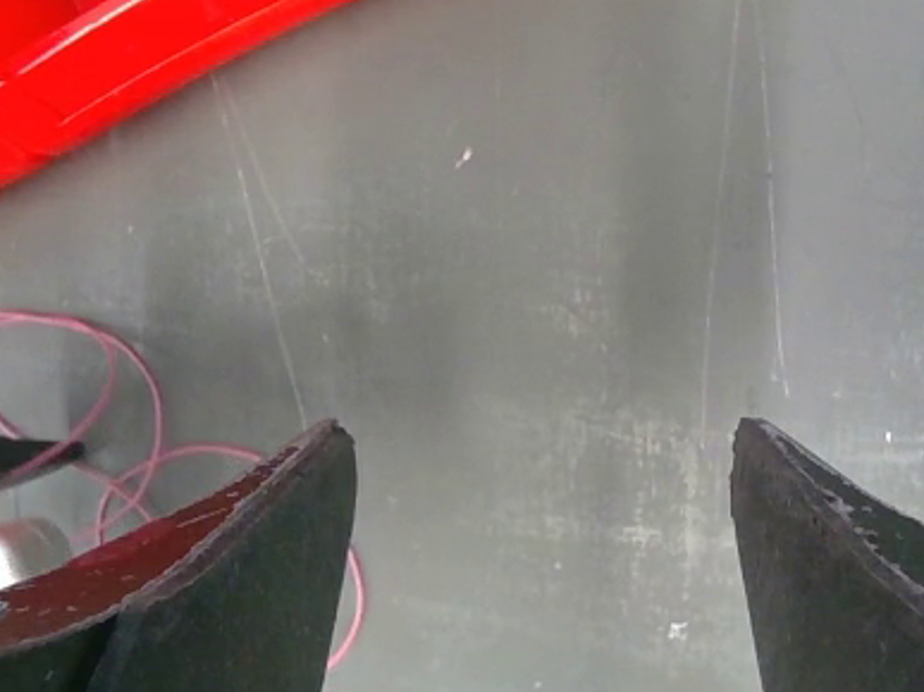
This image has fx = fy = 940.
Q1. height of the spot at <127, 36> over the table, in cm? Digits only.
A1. 4.2

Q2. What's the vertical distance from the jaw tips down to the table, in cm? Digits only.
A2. 11.6

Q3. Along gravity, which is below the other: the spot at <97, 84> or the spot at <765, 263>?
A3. spot at <765, 263>

